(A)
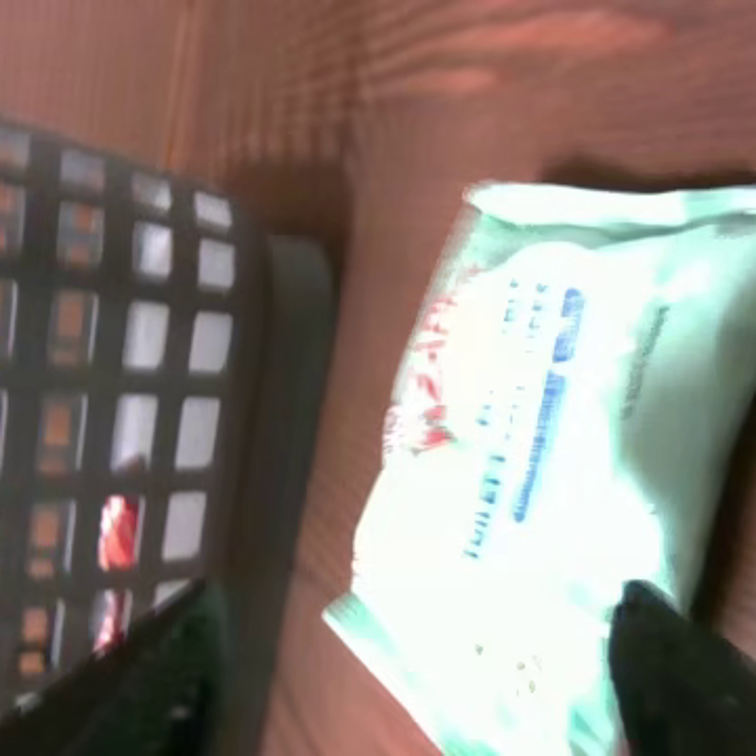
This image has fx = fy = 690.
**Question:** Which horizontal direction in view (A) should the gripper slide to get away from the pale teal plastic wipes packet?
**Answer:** left

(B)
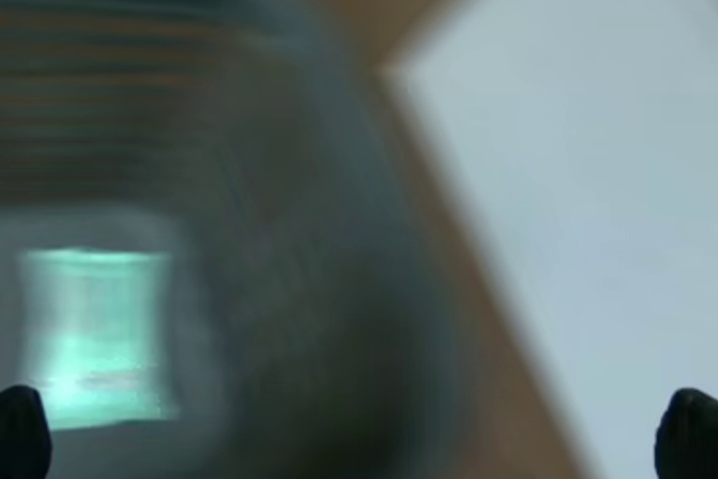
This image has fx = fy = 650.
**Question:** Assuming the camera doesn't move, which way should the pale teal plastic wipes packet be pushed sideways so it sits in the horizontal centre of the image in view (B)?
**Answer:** right

